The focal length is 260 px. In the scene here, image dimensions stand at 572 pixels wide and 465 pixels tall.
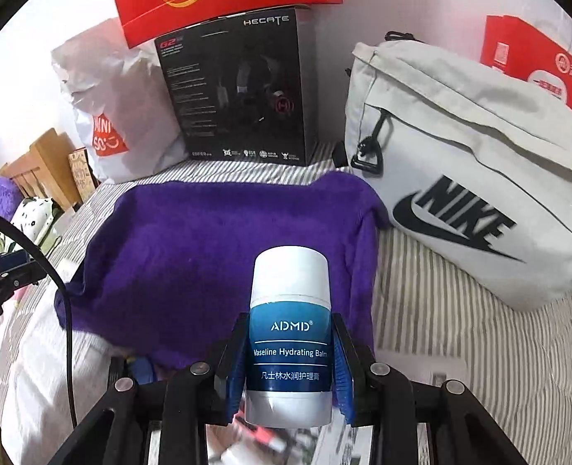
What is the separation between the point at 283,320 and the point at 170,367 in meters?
0.137

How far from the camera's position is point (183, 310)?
226mm

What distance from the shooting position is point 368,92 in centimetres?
21.7

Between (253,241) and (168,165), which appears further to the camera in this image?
(168,165)

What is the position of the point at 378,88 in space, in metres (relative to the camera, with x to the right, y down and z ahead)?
(0.088, -0.142, 0.208)

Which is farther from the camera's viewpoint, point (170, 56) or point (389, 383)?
point (170, 56)

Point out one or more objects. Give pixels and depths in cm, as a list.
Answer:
- striped bed (451, 326): 19.0 cm
- grey Nike bag (471, 197): 17.5 cm

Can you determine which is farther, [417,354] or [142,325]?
[142,325]

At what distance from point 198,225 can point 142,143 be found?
0.192m

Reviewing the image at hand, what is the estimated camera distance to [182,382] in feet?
0.199

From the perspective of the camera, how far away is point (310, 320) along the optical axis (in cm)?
9.0

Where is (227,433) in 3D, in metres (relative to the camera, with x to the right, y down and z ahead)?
(-0.047, 0.156, 0.151)

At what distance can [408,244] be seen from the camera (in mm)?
259

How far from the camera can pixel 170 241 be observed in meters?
0.291

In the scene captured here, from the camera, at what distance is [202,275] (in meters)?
0.251

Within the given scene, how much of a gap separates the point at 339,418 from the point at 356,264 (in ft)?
0.437

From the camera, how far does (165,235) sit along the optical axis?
299 millimetres

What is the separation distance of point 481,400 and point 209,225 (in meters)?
0.346
